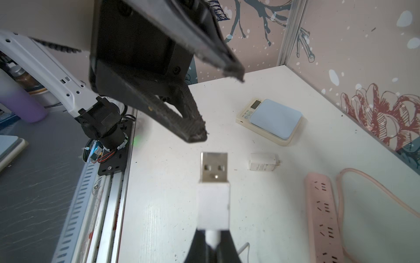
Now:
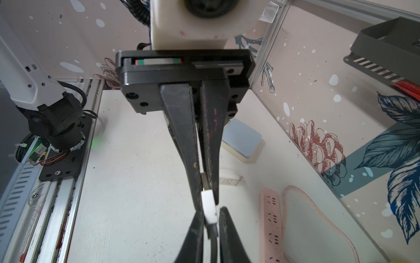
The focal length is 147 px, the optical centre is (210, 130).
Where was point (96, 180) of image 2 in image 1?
[138, 173]
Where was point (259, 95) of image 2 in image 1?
[296, 69]
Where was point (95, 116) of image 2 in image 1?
[134, 119]
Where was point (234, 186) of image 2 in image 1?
[270, 171]
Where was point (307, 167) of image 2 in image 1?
[373, 144]
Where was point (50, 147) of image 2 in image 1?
[104, 148]
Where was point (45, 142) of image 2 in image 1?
[100, 144]
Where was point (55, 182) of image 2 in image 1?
[109, 176]
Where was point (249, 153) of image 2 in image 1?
[286, 134]
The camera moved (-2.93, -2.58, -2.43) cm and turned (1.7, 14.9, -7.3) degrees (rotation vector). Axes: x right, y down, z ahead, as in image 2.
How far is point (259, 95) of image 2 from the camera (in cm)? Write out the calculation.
In image 1: (296, 69)
Lens distortion: small, but non-square pixels can throw off triangulation
Depth by eye ≈ 84.0 cm
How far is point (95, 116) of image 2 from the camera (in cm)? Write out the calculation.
In image 1: (134, 119)
Lens distortion: small
With the camera's turn undone = (134, 119) rotated by (-1.7, -14.9, 7.3) degrees = (79, 107)
Shift in x = 79 - 95 = -16 px
Pixels from centre = 79 - 210 = -131 px
Depth = (focal length × move right - pixels from centre × move ahead) / shift = (147 × (-2.93) - (-131) × (-2.43)) / (-16) = (-430.71 - 318.33) / (-16) = -749.04 / (-16) = 46.8 cm
